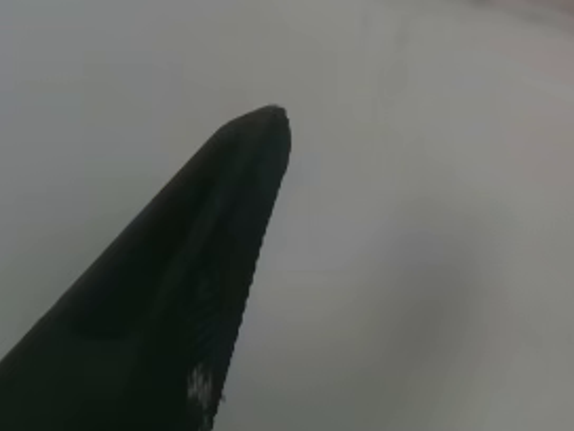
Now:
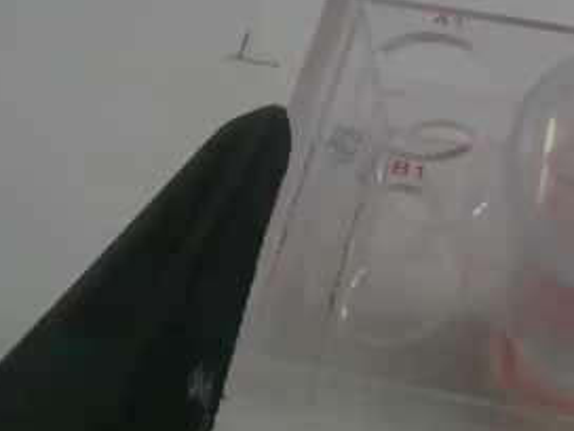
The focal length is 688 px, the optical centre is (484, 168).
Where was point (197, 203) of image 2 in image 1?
on the gripper
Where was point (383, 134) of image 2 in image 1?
out of view
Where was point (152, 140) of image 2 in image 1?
out of view
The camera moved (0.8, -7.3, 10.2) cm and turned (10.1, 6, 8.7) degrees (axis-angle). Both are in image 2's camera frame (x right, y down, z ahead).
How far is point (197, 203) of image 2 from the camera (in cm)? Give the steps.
Same point in image 1: it moves with the camera, so can't triangulate
Depth ≈ 8.8 cm
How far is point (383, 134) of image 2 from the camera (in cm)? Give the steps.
Same point in image 1: out of view, so can't triangulate
Depth ≈ 21.5 cm
